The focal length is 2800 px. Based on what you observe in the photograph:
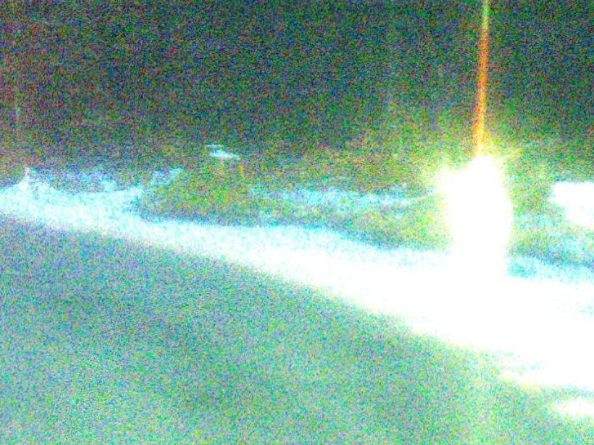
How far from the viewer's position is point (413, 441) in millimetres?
12193

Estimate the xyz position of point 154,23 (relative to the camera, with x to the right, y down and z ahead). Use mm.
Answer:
(-2776, -3845, 54380)

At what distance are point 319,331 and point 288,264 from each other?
18.6 ft

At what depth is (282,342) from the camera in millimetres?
16574

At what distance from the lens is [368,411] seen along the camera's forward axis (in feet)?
42.8

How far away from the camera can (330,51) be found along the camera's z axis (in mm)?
63393

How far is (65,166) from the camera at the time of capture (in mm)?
47198

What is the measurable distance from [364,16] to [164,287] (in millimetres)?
44815

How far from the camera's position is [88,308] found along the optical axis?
19.6 m

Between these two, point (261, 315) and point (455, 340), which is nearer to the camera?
point (455, 340)

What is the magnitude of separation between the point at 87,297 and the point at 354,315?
6.41 feet

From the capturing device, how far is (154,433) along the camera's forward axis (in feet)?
41.2

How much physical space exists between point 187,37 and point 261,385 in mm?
41834

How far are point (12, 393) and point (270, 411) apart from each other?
194cm

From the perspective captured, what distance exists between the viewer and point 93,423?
42.4 ft

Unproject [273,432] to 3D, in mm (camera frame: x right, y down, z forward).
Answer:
(-102, 911, 12249)

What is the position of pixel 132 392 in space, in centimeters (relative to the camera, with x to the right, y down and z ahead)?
(-80, 82, 1370)

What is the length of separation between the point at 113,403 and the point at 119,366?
1.82 meters

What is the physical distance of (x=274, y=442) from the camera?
1216 centimetres
